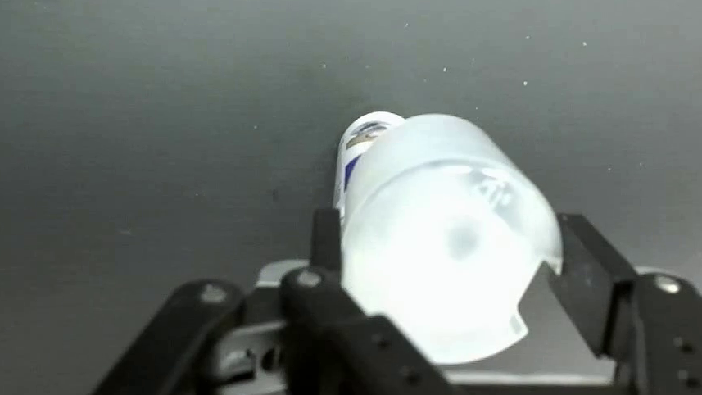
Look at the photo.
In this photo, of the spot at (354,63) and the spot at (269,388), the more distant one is the spot at (354,63).
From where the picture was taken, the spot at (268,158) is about 0.432 m away.
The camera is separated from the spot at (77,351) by 0.487 m.
